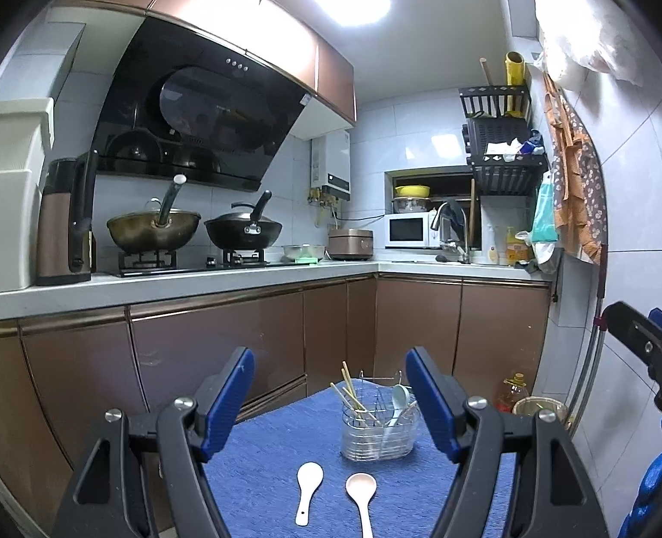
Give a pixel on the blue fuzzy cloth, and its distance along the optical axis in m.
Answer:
(270, 453), 0.413 m

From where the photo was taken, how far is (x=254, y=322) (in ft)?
2.272

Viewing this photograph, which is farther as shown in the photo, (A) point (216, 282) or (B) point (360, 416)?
(A) point (216, 282)

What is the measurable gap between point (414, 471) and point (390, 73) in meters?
2.120

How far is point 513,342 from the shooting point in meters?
0.970

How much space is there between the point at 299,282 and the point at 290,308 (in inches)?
3.50

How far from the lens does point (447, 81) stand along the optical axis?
144.5 centimetres

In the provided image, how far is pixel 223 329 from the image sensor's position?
0.605 meters

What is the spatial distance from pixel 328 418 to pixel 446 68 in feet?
6.778

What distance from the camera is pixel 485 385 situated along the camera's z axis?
40.92 inches

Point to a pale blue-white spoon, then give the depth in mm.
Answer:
(398, 402), 441 mm

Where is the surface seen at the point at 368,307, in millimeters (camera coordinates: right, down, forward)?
(187, 189, 1292)

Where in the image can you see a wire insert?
(379, 424)

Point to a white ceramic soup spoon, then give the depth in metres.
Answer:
(307,490), 0.313 metres

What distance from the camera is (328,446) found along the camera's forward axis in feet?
1.479

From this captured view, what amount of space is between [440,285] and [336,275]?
0.529 metres

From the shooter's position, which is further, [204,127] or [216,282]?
[204,127]

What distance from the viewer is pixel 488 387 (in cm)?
103.1

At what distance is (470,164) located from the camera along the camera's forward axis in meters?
1.123

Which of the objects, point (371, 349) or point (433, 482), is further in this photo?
point (371, 349)

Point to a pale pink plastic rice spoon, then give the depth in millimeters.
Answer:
(363,503), 285 millimeters

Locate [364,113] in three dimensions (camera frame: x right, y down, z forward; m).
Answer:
(0.280, -1.318, 1.939)
